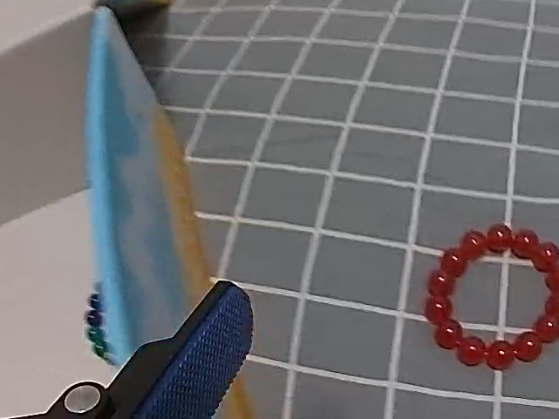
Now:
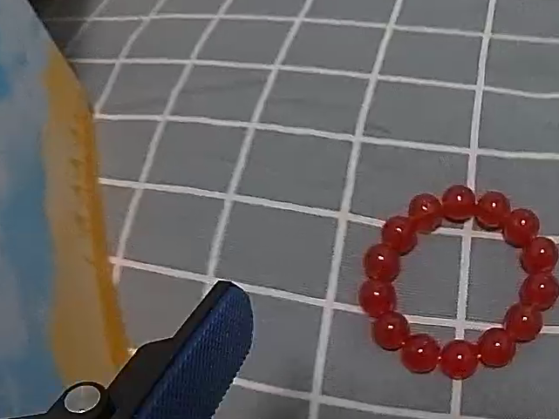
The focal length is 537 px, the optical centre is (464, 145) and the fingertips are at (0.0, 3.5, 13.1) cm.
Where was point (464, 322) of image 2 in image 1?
[504, 327]
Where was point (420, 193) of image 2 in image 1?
[470, 230]
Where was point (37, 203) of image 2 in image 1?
[169, 236]
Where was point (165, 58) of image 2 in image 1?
[247, 112]
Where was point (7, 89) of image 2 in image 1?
[138, 143]
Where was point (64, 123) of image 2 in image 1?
[170, 167]
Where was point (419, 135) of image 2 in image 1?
[467, 184]
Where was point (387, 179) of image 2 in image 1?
[443, 218]
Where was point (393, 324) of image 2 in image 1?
[451, 328]
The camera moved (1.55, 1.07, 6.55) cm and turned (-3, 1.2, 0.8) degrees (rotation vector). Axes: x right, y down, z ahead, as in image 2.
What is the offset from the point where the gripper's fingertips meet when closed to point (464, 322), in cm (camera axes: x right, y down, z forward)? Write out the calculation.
Same point in image 1: (504, 327)
Lens distortion: too large to triangulate
Depth ≈ 18.8 cm
Right of the camera ≈ 0.0 cm
Down from the camera ≈ 6.5 cm
Offset = (right, down, depth) - fingertips = (0.0, 6.5, 18.8) - (0.0, 3.5, 13.1) = (0.0, 3.0, 5.7) cm
Between the fingers? no
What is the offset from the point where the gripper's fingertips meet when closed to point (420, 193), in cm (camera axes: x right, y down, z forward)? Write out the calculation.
Same point in image 1: (470, 230)
Lens distortion: small
Without the rotation = (470, 230) rotated by (3, -1.2, -0.8) degrees = (460, 201)
Disparity in x = 460 - 420 = 40 px
Pixels from centre = 460 - 464 = -4 px
Depth = (focal length · move right - pixels from centre · move ahead) / disparity = (537 · 1.55 - (-4) · 6.55) / 40 = (832.35 - (-26.2)) / 40 = 858.55 / 40 = 21.5 cm
Right of the camera = (x - centre x) · depth / focal length = (420 - 464) · 21.5 / 537 = -1.8 cm
Down from the camera = (y - centre y) · depth / focal length = (193 - 145) · 21.5 / 537 = 1.9 cm
Offset = (right, down, depth) - fingertips = (-1.8, 1.9, 21.5) - (0.0, 3.5, 13.1) = (-1.8, -1.6, 8.4) cm
Between the fingers? no
